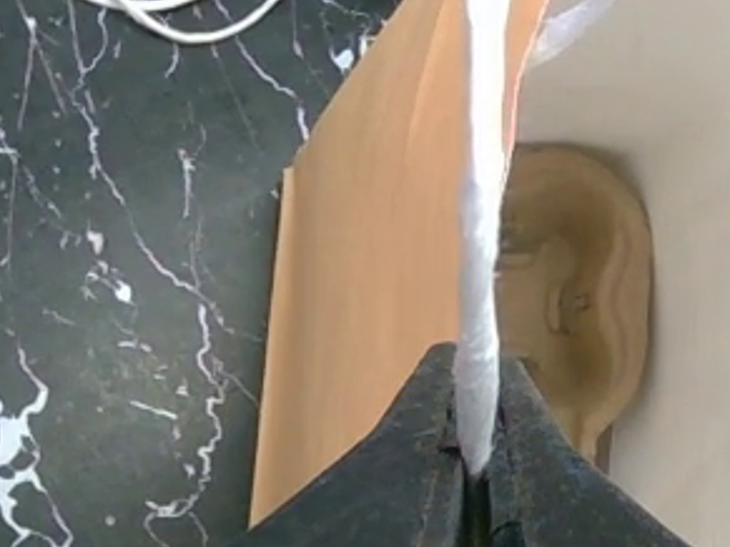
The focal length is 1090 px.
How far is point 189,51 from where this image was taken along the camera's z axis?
17.36 inches

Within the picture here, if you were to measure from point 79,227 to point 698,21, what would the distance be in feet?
0.792

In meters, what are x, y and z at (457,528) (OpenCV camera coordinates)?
(0.009, 0.024, 0.101)

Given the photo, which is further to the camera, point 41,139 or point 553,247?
point 41,139

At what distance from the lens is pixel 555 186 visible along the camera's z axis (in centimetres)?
38.3

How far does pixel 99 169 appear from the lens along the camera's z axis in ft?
1.390

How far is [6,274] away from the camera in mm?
409

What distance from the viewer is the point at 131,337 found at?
0.412 meters

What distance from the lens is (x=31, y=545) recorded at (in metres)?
0.390

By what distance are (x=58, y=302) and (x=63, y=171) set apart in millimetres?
50

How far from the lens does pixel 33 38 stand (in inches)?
16.91

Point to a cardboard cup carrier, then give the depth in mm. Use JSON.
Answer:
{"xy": [578, 282], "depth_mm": 387}

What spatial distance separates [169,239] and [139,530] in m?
0.107

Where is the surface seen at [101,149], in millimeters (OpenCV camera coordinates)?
(-98, -48, 426)

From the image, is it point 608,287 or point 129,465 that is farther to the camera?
point 129,465

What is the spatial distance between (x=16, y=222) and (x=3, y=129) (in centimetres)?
3.6

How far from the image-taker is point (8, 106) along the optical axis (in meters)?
0.422

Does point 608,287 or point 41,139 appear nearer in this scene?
point 608,287
